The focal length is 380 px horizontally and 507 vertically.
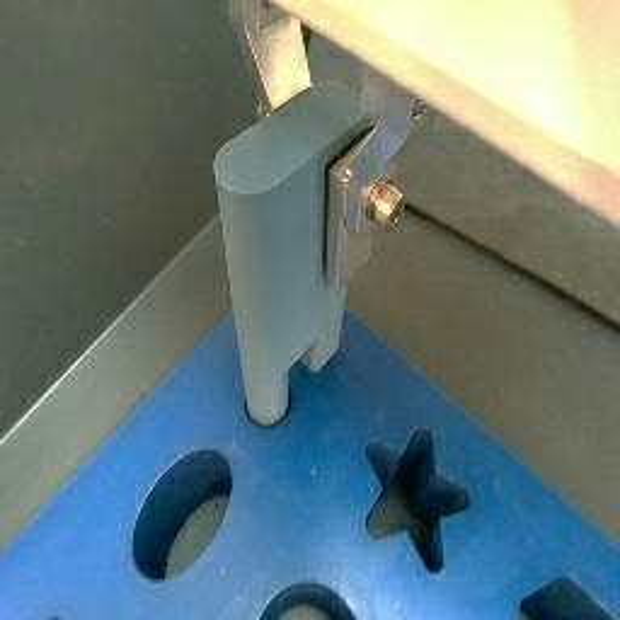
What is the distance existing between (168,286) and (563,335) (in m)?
0.281

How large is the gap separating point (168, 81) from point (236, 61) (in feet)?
0.201

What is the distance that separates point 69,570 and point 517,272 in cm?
30.8

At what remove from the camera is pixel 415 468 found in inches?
7.36

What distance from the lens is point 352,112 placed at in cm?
12.3

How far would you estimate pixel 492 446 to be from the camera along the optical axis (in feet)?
0.555

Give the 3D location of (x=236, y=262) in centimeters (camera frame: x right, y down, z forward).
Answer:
(-2.2, -1.2, 12.3)

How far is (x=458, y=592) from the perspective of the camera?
5.53 inches

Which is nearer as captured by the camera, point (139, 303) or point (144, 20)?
point (144, 20)

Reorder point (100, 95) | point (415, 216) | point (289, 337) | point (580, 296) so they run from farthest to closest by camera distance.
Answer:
point (415, 216)
point (580, 296)
point (100, 95)
point (289, 337)

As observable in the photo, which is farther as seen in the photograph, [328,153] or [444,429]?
[444,429]

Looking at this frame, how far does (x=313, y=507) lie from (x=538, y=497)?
9.5cm

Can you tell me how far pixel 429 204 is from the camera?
12.10 inches

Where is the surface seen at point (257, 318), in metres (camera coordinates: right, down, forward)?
(-0.016, 0.002, 0.135)

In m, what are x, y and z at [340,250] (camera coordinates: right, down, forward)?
(0.013, -0.016, 0.134)

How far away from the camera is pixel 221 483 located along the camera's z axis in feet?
0.623

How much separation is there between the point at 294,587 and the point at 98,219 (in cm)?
20.0

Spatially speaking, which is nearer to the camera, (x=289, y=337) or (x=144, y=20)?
(x=289, y=337)

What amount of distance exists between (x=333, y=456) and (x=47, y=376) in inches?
7.33

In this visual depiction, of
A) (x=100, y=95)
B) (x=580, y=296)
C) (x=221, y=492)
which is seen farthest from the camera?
(x=580, y=296)

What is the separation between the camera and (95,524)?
0.511 feet

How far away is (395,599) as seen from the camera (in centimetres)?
13.9

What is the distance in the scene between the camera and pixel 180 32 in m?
0.250
